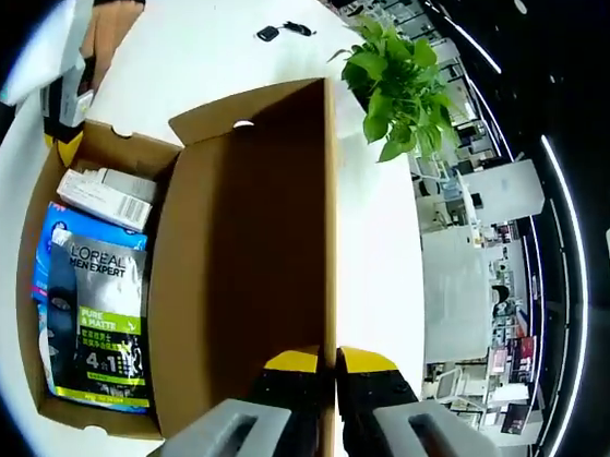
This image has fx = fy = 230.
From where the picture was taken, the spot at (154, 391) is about 13 centimetres away.
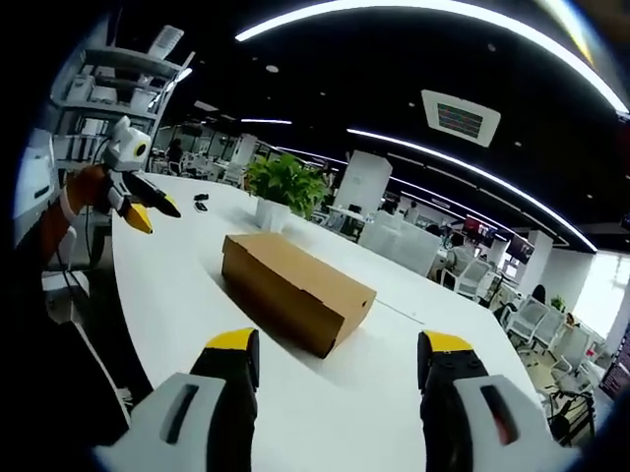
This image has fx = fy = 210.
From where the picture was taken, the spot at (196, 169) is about 448 centimetres away.
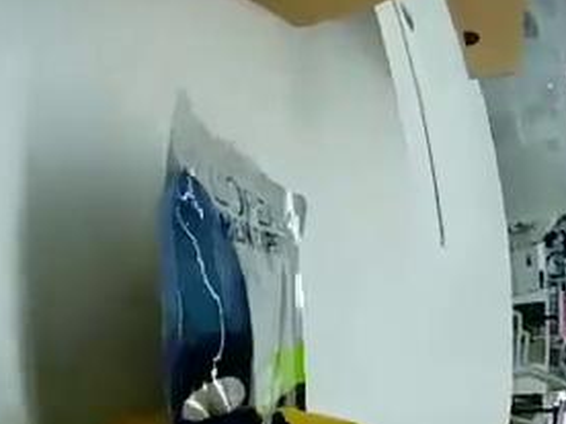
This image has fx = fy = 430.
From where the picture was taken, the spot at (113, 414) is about 10 centimetres away.
